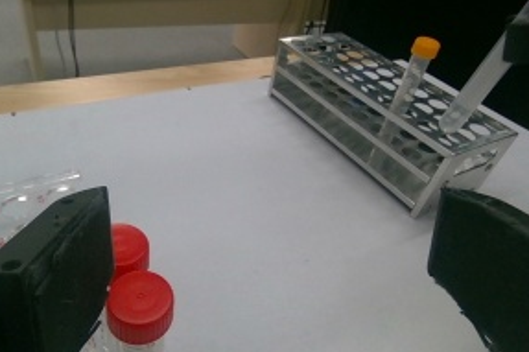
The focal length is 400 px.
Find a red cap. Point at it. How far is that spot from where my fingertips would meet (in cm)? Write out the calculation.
Where the fingertips would meet: at (265, 209), depth ≈ 11.2 cm
Red cap: at (139, 305), depth ≈ 12.1 cm
Forward = object depth - fingertip depth = 12.1 - 11.2 = 0.9 cm
Right of the fingertips ≈ -3.7 cm
Down from the fingertips ≈ 2.9 cm
Distance = √(forward² + right² + down²) = √(0.9² + (-3.7)² + 2.9²) = 4.8 cm
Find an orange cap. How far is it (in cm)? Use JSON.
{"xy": [424, 50], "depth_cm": 34.3}
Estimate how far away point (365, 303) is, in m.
0.290
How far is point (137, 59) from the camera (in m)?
2.079
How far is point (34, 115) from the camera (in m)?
0.409
